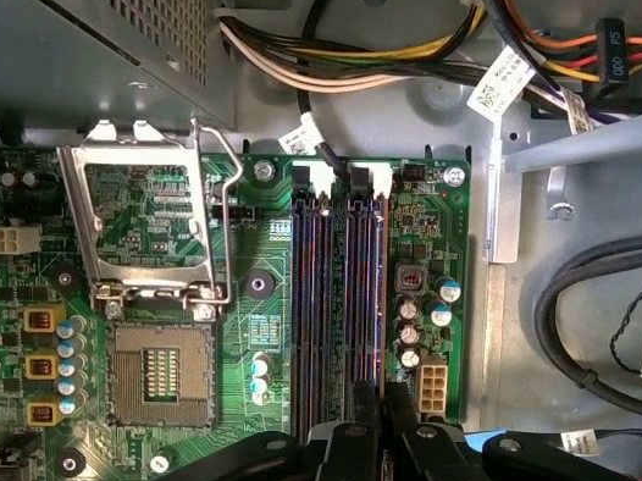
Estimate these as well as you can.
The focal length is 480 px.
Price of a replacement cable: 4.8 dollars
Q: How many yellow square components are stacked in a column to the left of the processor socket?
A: There are three yellow square components in the column.
Q: Say the depth of point (160, 385). (in centimeters)
A: 19.2 centimetres
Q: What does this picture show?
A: It shows the inside of a computer case with a green circuit board, an open processor socket, memory slots and bundled cables, with a black gripper at the bottom edge.
Q: Give me the range from the camera to point (313, 144). (in centimeters)
A: 18.2 centimetres
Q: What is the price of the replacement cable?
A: 4.8 dollars
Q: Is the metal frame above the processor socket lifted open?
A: Yes, the metal frame is lifted open.
